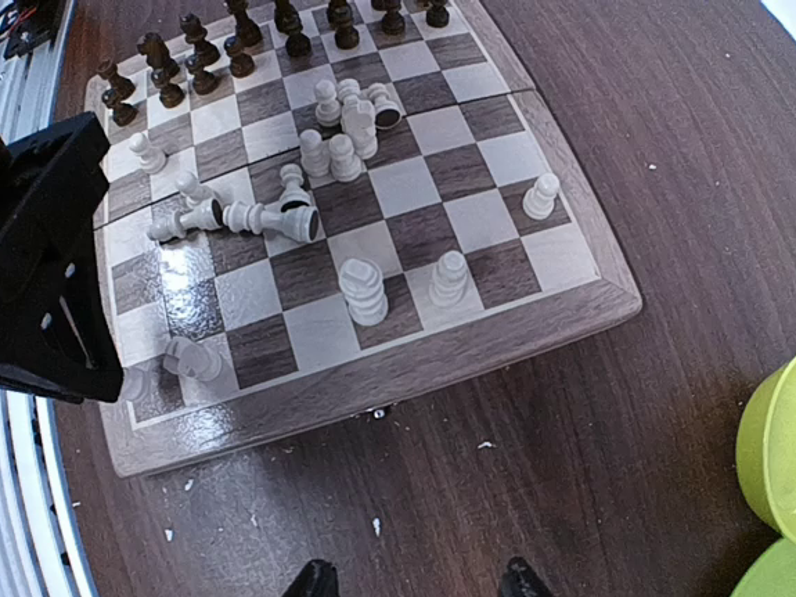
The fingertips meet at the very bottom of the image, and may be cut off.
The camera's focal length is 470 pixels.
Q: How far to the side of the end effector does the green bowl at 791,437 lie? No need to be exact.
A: right 9 inches
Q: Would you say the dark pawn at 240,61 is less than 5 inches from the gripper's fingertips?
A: no
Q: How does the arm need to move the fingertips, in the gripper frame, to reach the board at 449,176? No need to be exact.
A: right 1 inch, up 3 inches, forward 7 inches
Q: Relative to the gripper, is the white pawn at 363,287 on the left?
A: yes
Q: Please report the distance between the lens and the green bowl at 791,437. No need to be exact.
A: approximately 9 inches
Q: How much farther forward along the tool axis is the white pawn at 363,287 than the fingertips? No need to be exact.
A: approximately 4 inches
